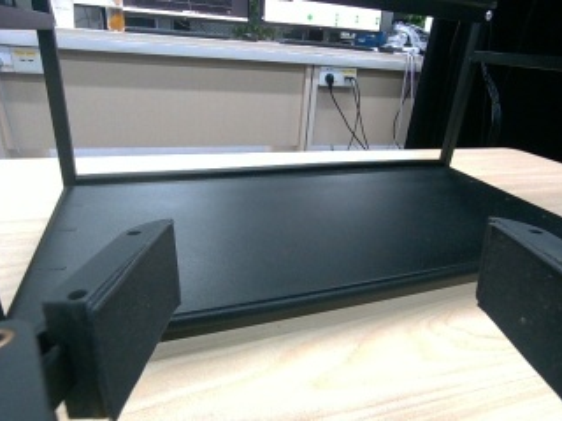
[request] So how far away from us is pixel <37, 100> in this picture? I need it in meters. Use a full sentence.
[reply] Relative to the camera, pixel <37, 100> sits at a depth of 1.234 m.
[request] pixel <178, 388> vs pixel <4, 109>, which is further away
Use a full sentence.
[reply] When pixel <178, 388> and pixel <4, 109> are compared by camera distance, the farther is pixel <4, 109>.
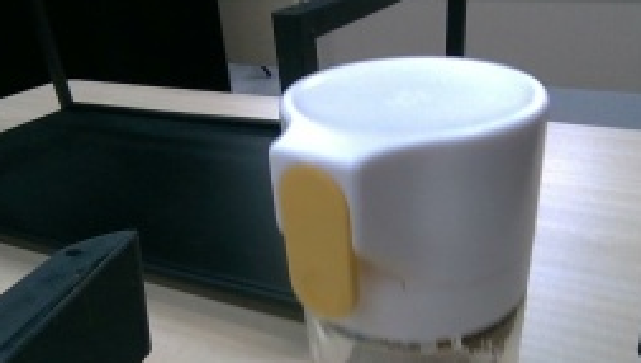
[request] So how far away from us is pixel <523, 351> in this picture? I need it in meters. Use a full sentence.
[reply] Relative to the camera, pixel <523, 351> sits at a depth of 0.209 m.
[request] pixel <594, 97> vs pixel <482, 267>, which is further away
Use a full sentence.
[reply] When pixel <594, 97> and pixel <482, 267> are compared by camera distance, the farther is pixel <594, 97>.
